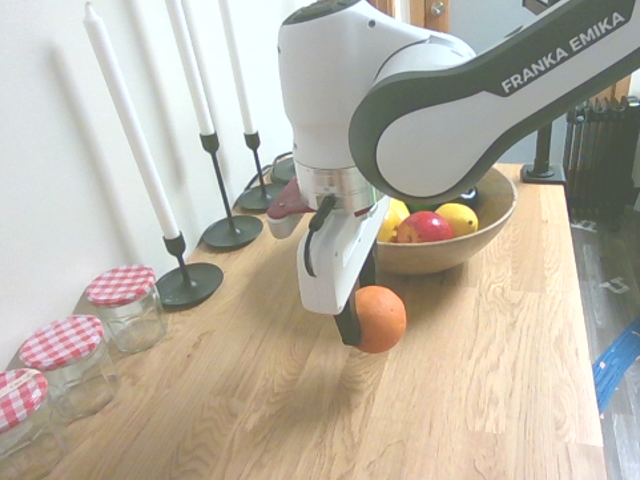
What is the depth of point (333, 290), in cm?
46.3
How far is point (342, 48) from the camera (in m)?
0.41
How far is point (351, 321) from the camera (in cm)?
55.8
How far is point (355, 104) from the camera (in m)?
0.44
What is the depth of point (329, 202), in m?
0.48
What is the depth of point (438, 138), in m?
0.34
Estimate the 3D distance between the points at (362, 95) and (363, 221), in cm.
14.8
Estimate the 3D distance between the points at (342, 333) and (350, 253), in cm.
12.4
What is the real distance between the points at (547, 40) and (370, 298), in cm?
39.4
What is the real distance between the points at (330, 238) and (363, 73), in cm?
14.2
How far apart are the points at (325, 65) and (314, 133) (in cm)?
6.0
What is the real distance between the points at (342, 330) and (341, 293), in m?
0.11
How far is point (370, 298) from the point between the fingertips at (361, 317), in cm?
2.9
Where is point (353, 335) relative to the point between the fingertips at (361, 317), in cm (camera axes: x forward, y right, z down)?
-3.5, -0.7, 1.3
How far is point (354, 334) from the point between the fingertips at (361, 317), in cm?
4.0
